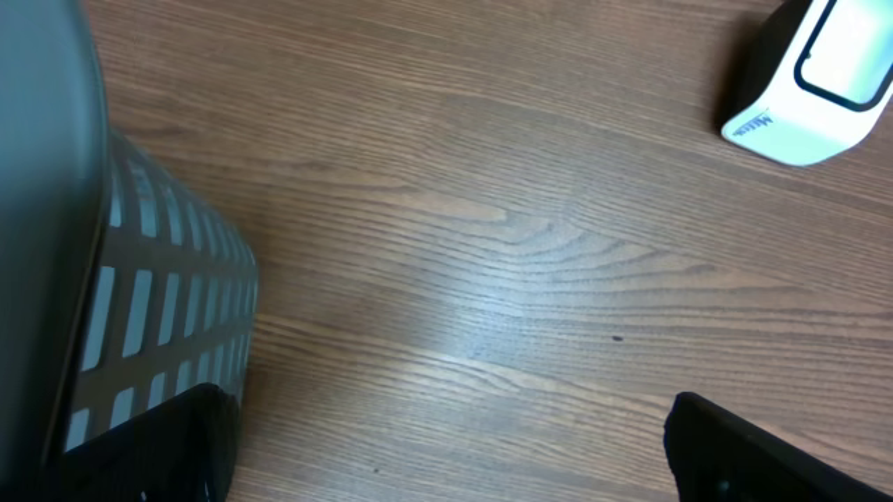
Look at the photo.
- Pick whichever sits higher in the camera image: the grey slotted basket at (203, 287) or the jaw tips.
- the grey slotted basket at (203, 287)
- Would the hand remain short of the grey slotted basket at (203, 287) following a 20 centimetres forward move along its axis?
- no
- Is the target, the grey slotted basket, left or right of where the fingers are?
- left
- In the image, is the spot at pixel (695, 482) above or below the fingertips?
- below
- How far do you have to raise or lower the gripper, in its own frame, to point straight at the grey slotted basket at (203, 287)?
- 3.5 centimetres down
